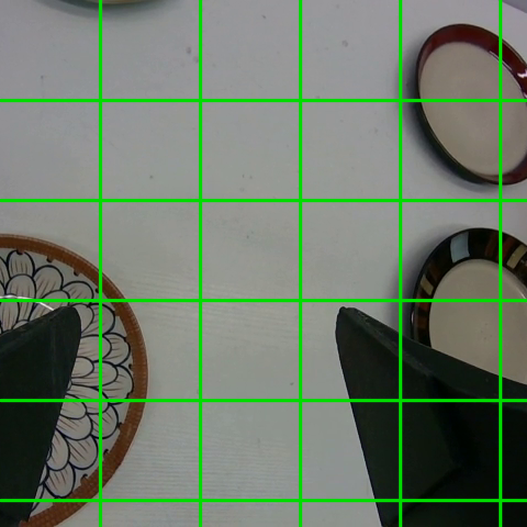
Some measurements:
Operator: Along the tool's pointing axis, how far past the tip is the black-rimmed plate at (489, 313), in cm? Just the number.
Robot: 17
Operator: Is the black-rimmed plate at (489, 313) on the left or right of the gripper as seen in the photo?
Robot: right
